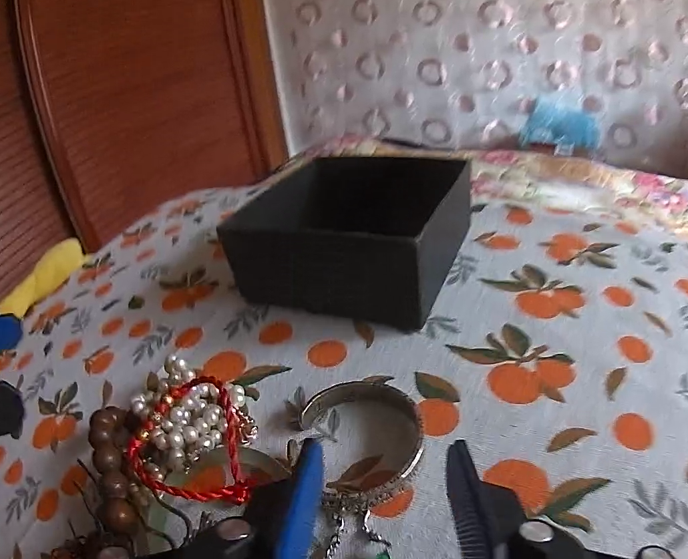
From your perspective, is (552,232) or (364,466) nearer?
(364,466)

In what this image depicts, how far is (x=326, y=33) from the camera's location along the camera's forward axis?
1.94 m

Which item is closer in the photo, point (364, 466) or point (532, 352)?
point (364, 466)

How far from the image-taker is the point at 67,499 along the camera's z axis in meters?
0.16

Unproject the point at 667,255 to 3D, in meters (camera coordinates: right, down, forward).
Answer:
(0.247, -0.031, 0.248)

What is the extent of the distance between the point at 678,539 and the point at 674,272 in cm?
20.6

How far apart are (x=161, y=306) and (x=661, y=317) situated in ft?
1.14

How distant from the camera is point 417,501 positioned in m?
0.14

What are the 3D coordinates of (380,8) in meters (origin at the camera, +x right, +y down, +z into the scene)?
(0.140, -1.394, 1.760)

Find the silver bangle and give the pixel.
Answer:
(364,435)

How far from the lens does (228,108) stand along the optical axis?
1236 mm

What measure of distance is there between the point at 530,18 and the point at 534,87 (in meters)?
0.36

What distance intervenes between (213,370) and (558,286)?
215 mm

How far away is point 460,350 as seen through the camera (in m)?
0.20

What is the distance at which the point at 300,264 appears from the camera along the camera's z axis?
0.23 m

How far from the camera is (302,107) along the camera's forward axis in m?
2.24

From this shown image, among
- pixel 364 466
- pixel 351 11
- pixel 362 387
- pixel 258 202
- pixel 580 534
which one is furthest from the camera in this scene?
pixel 351 11

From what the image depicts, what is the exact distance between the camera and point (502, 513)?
0.239 feet
